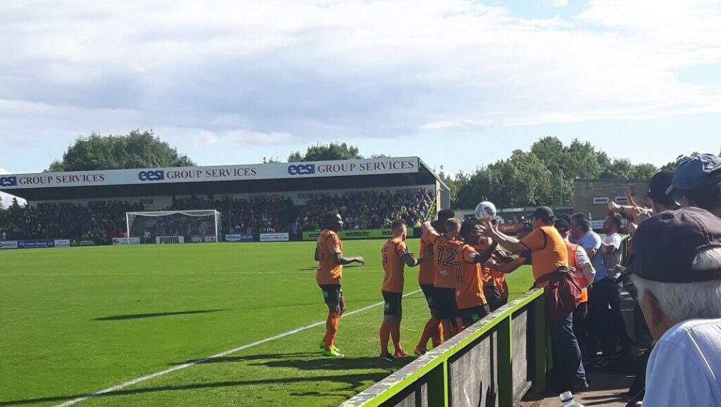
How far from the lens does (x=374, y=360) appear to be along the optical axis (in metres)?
9.02

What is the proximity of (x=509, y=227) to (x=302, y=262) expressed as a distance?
34.3 ft

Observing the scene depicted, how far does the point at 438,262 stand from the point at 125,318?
7.92 metres

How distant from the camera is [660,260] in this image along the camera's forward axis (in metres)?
1.66

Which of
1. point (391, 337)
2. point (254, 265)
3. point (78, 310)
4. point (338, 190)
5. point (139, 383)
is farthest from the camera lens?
point (338, 190)

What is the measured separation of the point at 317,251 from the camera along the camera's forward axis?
9711mm

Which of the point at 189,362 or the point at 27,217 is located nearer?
the point at 189,362

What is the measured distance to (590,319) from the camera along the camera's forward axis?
8773 millimetres

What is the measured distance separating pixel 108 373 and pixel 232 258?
72.3ft

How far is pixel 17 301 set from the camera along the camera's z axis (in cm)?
1680

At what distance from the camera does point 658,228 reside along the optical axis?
167 cm

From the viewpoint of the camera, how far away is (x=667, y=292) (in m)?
1.67

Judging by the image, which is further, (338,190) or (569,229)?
(338,190)

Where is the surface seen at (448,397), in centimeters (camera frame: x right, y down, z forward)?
(53, 116, 401)

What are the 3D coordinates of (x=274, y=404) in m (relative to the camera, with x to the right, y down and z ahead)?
(-0.88, 2.06, 6.84)

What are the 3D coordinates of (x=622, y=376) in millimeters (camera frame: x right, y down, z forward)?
(3076, 2027, 7852)

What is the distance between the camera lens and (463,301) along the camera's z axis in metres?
7.92

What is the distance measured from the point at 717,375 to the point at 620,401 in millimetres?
5748

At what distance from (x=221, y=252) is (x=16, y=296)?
18385mm

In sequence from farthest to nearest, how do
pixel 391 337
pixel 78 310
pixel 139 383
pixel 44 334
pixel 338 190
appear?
pixel 338 190 → pixel 78 310 → pixel 44 334 → pixel 391 337 → pixel 139 383

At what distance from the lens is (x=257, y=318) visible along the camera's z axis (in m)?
13.0

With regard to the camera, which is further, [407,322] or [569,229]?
[407,322]

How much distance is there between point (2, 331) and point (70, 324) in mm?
1166
